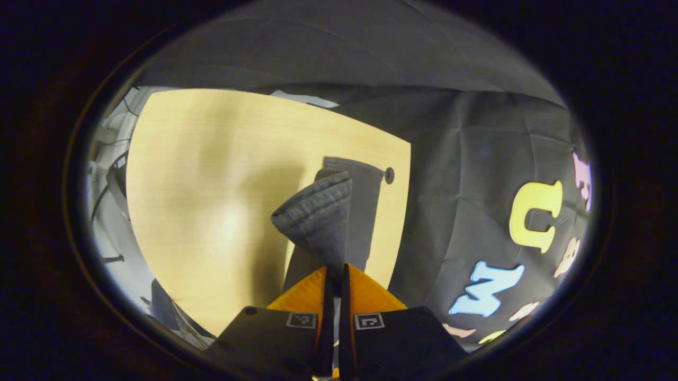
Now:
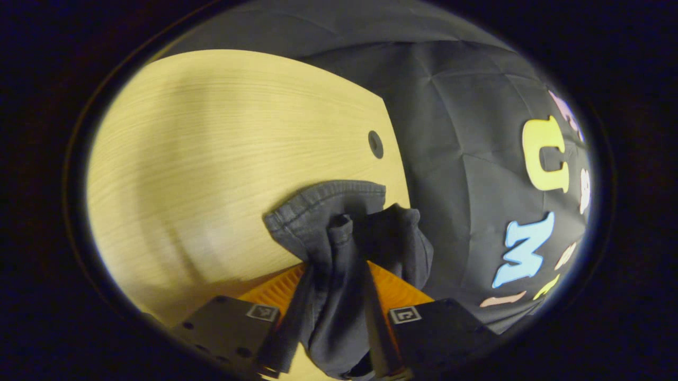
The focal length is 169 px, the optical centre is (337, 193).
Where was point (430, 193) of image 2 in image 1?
[424, 219]
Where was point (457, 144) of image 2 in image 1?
[457, 189]
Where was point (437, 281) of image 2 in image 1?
[408, 291]
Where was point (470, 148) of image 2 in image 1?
[467, 195]
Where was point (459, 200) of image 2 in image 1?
[443, 230]
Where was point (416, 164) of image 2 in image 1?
[421, 196]
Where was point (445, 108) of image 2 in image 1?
[459, 159]
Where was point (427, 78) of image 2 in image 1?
[456, 130]
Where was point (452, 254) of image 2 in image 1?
[425, 271]
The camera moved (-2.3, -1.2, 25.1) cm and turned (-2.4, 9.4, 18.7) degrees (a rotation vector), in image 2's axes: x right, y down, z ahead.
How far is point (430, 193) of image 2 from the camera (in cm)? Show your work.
Match in image 1: (424, 219)
Lens distortion: too large to triangulate
Depth: about 55.9 cm
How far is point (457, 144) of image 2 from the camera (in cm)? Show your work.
Match in image 1: (457, 189)
Lens distortion: too large to triangulate
Depth: about 47.6 cm
